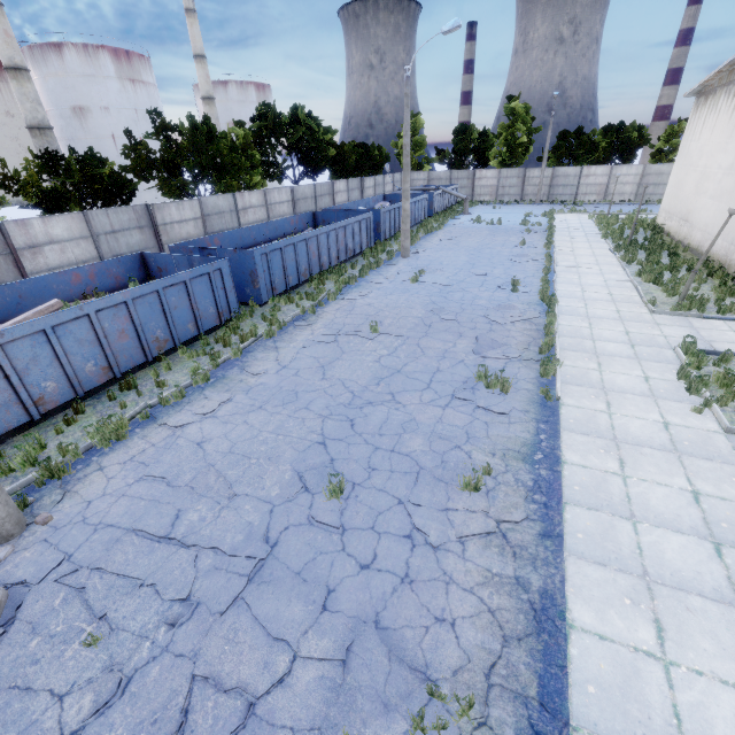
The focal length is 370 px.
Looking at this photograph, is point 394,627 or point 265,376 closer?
point 394,627

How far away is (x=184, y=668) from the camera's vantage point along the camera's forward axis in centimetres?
423

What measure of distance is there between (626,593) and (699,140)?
28.7 meters

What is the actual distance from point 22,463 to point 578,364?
1293cm

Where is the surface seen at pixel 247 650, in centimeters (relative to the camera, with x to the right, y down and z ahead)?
(-142, 335, 435)

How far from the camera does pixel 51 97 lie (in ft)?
135

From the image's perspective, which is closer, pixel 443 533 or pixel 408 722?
pixel 408 722

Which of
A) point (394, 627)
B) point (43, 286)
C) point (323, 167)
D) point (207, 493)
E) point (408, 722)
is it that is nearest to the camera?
point (408, 722)

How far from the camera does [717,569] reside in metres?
5.02

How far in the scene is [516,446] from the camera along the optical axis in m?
7.29

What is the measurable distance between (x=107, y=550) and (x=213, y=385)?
188 inches

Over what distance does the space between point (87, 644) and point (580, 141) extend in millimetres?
55194

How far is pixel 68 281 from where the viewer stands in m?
12.2

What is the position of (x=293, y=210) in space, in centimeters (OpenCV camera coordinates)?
(-545, -1154, 2705)

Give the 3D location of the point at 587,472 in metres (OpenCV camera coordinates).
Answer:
(3.96, 1.89, 6.62)

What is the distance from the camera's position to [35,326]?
26.3 ft

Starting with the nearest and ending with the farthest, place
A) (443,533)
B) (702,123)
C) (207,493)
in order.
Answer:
(443,533)
(207,493)
(702,123)

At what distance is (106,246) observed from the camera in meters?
15.7

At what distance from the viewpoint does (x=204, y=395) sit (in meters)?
9.35

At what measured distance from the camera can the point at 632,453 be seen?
23.0 feet

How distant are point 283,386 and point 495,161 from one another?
49.1m

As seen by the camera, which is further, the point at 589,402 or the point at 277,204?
the point at 277,204

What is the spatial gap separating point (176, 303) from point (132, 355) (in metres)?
2.02
